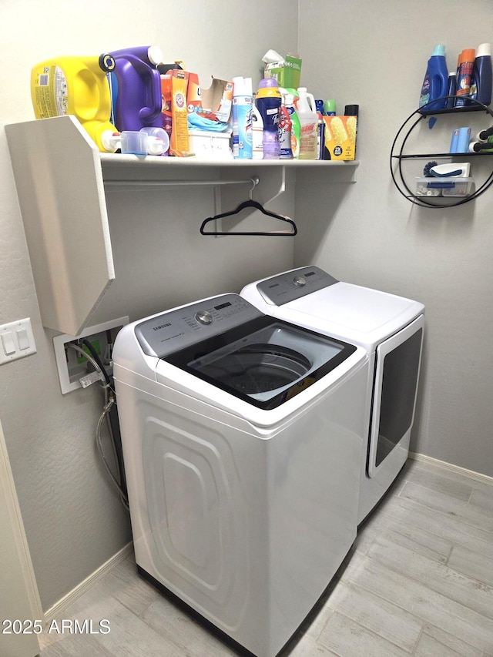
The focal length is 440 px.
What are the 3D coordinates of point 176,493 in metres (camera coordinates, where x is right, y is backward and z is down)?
(-0.24, -1.49, 0.55)

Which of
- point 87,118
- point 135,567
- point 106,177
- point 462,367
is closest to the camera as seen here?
point 87,118

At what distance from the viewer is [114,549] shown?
186 cm

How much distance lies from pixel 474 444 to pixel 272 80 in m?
1.97

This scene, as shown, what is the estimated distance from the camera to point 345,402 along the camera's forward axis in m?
1.50

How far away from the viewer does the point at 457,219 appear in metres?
2.05

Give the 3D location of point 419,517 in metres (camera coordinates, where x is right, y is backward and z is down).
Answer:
(0.82, -2.10, 0.89)

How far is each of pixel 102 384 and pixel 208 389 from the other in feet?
1.84

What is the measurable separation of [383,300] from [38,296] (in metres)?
1.46

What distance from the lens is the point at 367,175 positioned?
224 cm

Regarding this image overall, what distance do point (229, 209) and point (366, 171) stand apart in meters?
0.76

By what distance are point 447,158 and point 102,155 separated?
61.8 inches

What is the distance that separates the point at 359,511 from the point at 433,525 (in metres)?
0.44

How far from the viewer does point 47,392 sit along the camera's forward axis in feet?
4.87

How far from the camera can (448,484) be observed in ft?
7.53

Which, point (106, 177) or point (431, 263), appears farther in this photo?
point (431, 263)

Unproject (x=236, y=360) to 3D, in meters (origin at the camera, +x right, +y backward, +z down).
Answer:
(-0.03, -1.57, 0.11)

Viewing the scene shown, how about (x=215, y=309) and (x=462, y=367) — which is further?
(x=462, y=367)

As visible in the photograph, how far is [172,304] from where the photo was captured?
189 centimetres

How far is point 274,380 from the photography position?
155cm

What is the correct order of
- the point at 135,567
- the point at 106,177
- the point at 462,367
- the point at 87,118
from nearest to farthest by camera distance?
the point at 87,118
the point at 106,177
the point at 135,567
the point at 462,367

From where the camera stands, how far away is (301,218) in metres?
2.54

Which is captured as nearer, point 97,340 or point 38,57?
point 38,57
